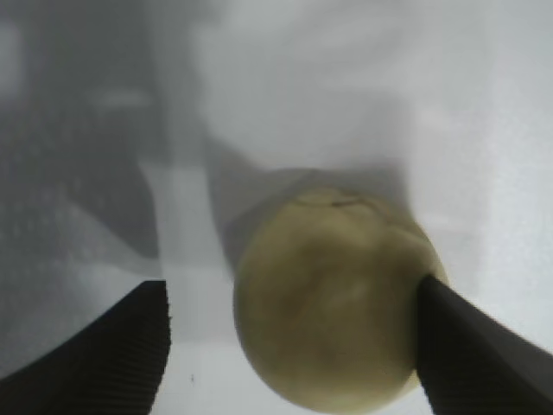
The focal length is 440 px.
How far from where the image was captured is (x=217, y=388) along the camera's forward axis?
163mm

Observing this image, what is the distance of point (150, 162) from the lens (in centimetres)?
13.4

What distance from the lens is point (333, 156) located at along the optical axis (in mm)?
132

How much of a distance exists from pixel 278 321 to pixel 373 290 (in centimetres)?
2.5

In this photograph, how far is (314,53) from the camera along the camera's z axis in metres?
0.123

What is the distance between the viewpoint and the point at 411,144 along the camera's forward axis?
0.130 m

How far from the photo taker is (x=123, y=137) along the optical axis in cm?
13.2

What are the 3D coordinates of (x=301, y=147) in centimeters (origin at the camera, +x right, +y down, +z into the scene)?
(0.6, -1.5, 13.1)

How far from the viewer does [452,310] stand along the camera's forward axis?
3.79 inches

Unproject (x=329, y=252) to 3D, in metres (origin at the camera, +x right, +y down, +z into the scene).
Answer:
(0.012, 0.013, 0.109)

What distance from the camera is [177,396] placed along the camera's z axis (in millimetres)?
165

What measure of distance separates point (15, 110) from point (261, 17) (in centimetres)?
7.7

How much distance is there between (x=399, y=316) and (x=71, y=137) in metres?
0.105

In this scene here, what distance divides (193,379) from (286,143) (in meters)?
0.094

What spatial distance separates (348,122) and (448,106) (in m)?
0.028

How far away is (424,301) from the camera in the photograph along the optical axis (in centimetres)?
10.8

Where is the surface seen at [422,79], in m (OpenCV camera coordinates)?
(0.040, -0.033, 0.124)

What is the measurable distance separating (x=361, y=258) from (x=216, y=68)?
0.066 m

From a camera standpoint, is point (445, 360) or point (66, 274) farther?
point (66, 274)
